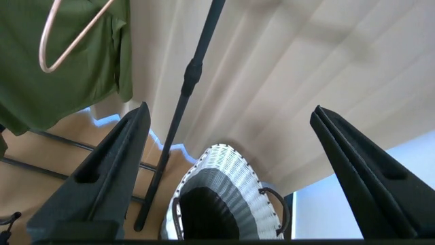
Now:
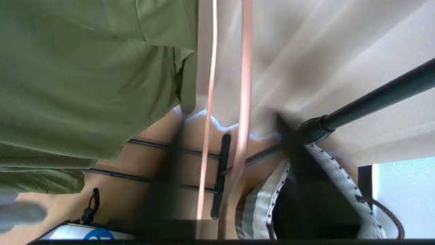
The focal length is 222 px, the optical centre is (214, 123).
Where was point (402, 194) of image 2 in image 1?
[313, 215]
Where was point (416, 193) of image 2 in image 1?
[323, 212]
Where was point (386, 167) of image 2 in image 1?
[303, 192]
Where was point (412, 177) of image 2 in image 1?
[320, 198]
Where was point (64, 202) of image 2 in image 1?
out of view
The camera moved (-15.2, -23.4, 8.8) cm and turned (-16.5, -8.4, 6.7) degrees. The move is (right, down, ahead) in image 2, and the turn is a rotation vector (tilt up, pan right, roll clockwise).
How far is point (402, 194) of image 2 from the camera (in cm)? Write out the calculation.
In image 1: (313, 215)
Lens distortion: small
Corrected for the turn = (313, 215) rotated by (16.5, 8.4, -6.7) degrees = (353, 137)
Disparity in y = 137 - 194 = -57 px
Pixels from centre = 137 - 123 = 14 px
Depth = (focal length × move down - pixels from centre × move ahead) / disparity = (222 × (-23.4) - 14 × 8.8) / (-57) = (-5194.8 - 123.2) / (-57) = -5318 / (-57) = 93.3 cm
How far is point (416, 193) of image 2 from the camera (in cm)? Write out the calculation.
In image 1: (323, 212)
Lens distortion: small
Corrected for the turn = (323, 212) rotated by (16.5, 8.4, -6.7) degrees = (364, 133)
Disparity in y = 133 - 193 = -60 px
Pixels from centre = 133 - 123 = 10 px
Depth = (focal length × move down - pixels from centre × move ahead) / disparity = (222 × (-23.4) - 10 × 8.8) / (-60) = (-5194.8 - 88) / (-60) = -5282.8 / (-60) = 88.0 cm
